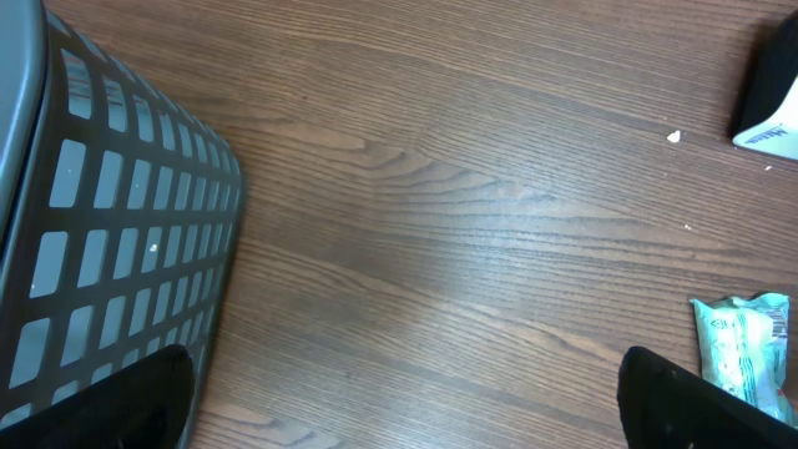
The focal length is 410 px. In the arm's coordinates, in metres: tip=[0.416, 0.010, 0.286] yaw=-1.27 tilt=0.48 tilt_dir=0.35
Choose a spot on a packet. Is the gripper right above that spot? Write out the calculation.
Packet: pixel (741, 324)
Spot straight below the gripper: (406, 267)
Error right in the image ≈ 0.302 m
Error up in the image ≈ -0.046 m
Image right, in the arm's axes = (cos(yaw), sin(yaw)) = (cos(-1.27), sin(-1.27)) = (0.296, -0.955)
Image up, in the arm's axes = (-sin(yaw), cos(yaw)) = (0.955, 0.296)
Move = error right · image right + error up · image up = 0.302 · (0.296, -0.955) + (-0.046) · (0.955, 0.296) = (0.045, -0.302) m
Target = tip + move = (0.416, 0.010) + (0.045, -0.302) = (0.461, -0.292) m
Length of the move = √(0.045² + (-0.302)²) = 0.305 m
Lined up (within 0.02 m)? 0.305 ≥ 0.02, so no
